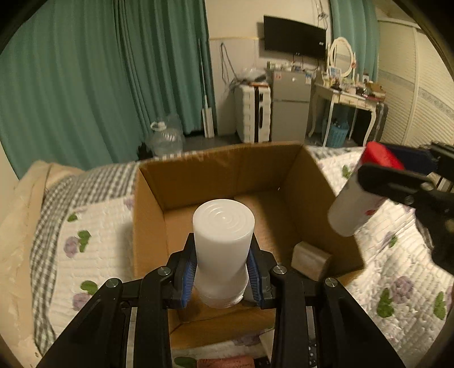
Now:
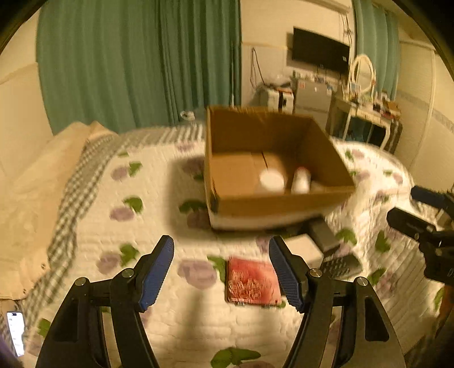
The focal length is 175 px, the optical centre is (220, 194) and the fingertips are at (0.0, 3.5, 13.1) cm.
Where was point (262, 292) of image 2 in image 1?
out of view
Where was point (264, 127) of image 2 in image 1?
[230, 170]
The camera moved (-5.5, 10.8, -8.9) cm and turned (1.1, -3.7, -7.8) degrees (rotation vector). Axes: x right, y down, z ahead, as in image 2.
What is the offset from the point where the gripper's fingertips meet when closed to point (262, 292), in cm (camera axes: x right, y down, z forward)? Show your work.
Same point in image 1: out of view, so can't triangulate
Depth ≈ 18.1 cm
Right of the camera ≈ 5.0 cm
Down from the camera ≈ 11.8 cm
Offset = (right, down, depth) - fingertips = (5.0, 11.8, 18.1) - (0.0, 3.5, 13.1) = (5.0, 8.3, 5.0) cm
Is that point where the fingertips would close? no
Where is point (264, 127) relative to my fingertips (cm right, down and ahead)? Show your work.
Same point in image 1: (230, 170)
Lens distortion: too large to triangulate
Depth ≈ 32.0 cm
Right of the camera ≈ 8.8 cm
Down from the camera ≈ -13.2 cm
Offset = (right, down, depth) - fingertips = (8.8, -13.2, 32.0) - (0.0, 3.5, 13.1) = (8.8, -16.7, 18.9) cm
Is that point where the fingertips would close? no
